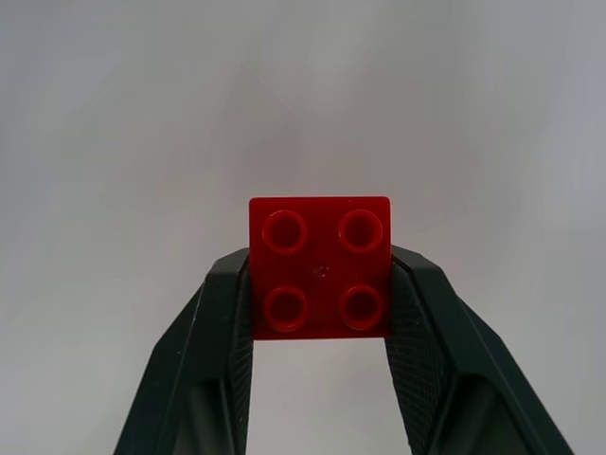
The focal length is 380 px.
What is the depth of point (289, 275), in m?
0.083
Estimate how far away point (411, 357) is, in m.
0.071
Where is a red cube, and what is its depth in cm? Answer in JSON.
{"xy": [320, 250], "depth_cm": 8.3}
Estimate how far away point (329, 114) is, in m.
0.171
